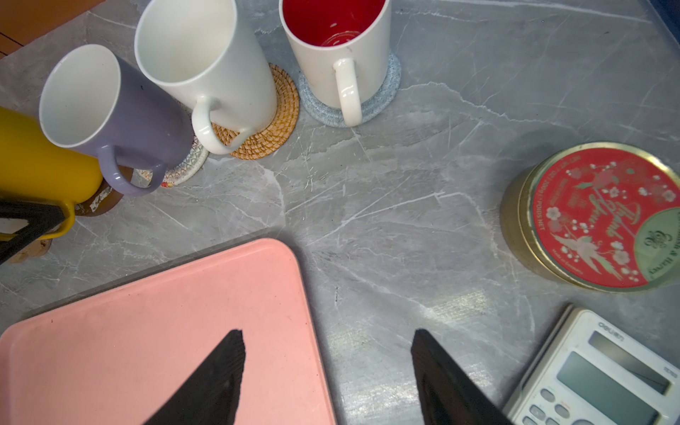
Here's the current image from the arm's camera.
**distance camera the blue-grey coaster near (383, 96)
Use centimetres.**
23.8 centimetres

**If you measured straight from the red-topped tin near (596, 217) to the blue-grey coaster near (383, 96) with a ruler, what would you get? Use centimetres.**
18.6 centimetres

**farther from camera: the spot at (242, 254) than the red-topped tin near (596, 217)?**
yes

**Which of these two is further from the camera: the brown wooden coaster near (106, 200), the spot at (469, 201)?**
the brown wooden coaster near (106, 200)

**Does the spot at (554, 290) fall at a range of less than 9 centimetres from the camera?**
no

